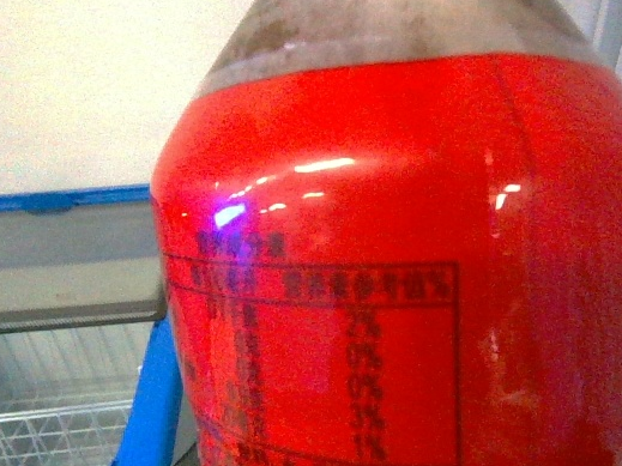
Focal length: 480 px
**Do you think the red drink bottle seen at x=420, y=296 or point x=26, y=203 is closer to the camera?**
the red drink bottle seen at x=420, y=296

**How far is the red drink bottle seen at x=420, y=296 located from point x=494, y=147? Round it.**
~2 centimeters

**Tell me if point x=68, y=377 is nearer to the camera than 43 centimeters.**
nope

**Which of these is closer to the viewer: point x=78, y=188 or point x=532, y=162?**
point x=532, y=162

